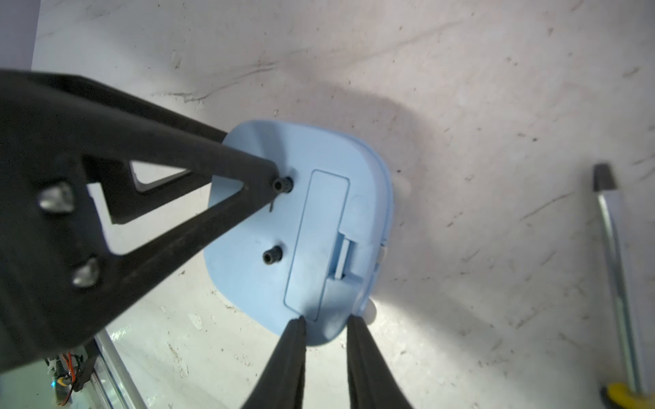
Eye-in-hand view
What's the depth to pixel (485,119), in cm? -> 10.0 centimetres
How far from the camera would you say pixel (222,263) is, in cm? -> 11.7 centimetres
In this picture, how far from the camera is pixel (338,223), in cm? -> 9.0 centimetres
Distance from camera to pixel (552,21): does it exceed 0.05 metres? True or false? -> true
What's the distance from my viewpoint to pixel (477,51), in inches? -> 3.9 inches
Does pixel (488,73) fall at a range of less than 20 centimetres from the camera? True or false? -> true
